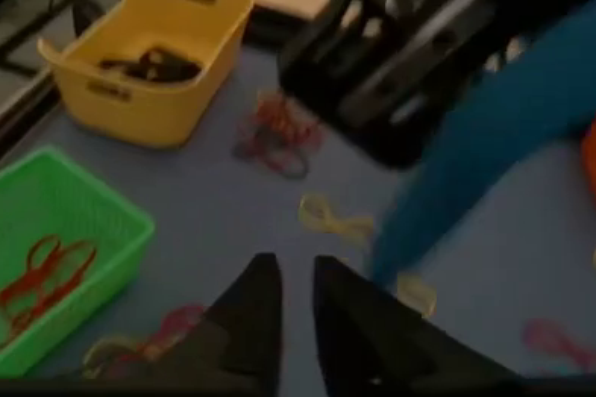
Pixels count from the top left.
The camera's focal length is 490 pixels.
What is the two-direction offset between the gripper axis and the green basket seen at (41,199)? 170 millimetres left, 72 millimetres down.
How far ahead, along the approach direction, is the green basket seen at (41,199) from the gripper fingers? About 246 millimetres.
